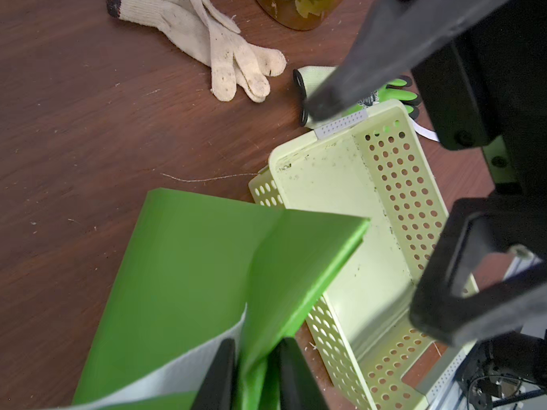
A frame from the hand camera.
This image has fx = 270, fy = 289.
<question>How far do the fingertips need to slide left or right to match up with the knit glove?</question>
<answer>left by 65mm</answer>
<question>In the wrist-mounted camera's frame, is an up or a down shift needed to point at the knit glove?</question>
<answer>up</answer>
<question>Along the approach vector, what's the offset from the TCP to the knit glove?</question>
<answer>306mm</answer>
